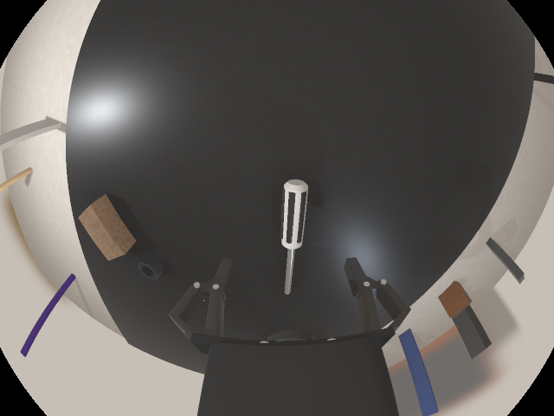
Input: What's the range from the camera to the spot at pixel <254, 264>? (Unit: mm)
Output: 211 millimetres
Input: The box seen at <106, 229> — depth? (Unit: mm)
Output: 161 millimetres
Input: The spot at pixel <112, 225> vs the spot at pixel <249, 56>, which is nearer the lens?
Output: the spot at pixel <249, 56>
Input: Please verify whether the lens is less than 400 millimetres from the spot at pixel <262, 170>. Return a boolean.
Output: true
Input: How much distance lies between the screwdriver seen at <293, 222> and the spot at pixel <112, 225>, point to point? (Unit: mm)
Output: 210 millimetres
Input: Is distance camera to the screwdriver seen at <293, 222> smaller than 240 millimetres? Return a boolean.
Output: true
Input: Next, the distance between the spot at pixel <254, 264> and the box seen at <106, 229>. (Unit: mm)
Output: 183 millimetres
